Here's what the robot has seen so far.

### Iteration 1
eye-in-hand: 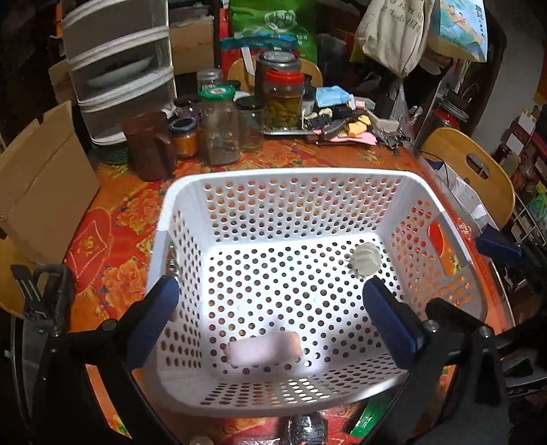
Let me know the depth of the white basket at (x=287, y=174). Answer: Roughly 22.9 cm.
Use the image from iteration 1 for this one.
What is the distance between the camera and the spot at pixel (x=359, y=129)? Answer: Roughly 48.2 cm.

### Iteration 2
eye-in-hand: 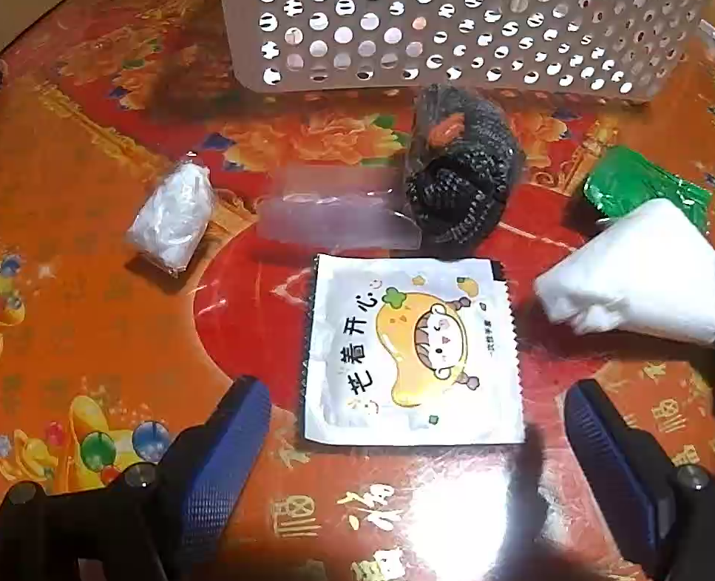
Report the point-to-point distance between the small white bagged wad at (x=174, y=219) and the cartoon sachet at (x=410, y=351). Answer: Roughly 9.1 cm.

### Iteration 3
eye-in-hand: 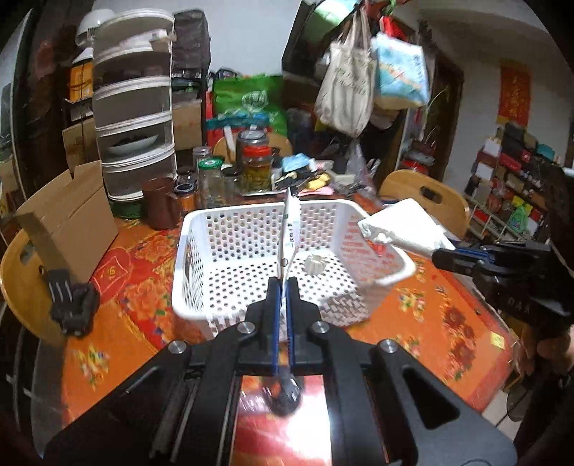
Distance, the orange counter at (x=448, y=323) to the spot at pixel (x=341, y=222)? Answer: Roughly 31.2 cm.
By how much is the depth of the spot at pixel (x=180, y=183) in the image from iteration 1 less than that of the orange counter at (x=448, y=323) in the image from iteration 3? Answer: 10.3 cm.

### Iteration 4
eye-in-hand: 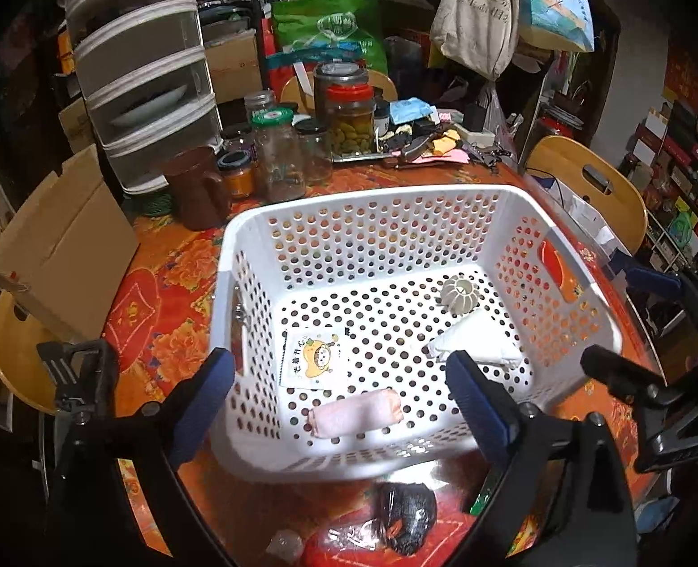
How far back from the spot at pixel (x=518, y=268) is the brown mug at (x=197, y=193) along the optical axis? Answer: Roughly 7.0 cm.
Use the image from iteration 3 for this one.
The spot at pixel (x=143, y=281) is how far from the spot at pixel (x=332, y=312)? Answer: Roughly 35.1 cm.
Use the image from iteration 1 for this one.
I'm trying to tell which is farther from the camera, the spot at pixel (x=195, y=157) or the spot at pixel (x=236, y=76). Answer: The spot at pixel (x=236, y=76).
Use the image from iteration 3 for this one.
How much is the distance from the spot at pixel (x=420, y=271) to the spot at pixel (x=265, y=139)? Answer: Roughly 57.1 cm.
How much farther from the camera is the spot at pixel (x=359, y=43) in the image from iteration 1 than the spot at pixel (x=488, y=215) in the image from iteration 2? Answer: 37.4 cm.
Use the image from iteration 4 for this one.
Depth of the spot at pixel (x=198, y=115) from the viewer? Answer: Roughly 35.3 cm.
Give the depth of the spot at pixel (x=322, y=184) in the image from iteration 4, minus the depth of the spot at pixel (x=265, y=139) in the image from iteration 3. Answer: -18.6 cm.
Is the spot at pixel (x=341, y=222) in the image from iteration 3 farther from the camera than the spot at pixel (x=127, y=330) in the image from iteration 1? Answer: Yes.
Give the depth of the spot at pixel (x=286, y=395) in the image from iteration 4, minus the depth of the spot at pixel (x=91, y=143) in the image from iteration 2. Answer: 3.5 cm.
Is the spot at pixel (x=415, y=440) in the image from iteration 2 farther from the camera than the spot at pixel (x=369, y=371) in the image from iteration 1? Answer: No.
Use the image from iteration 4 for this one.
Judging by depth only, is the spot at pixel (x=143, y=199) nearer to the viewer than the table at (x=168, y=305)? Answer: No.
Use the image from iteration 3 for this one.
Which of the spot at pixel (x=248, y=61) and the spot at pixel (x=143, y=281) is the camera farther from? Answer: The spot at pixel (x=248, y=61).
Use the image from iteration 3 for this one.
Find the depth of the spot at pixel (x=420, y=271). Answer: Roughly 43.5 cm.
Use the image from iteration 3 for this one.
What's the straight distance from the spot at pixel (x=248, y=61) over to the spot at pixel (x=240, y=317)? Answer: Roughly 142.9 cm.
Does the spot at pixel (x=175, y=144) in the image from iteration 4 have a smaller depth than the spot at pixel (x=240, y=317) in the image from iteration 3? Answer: No.
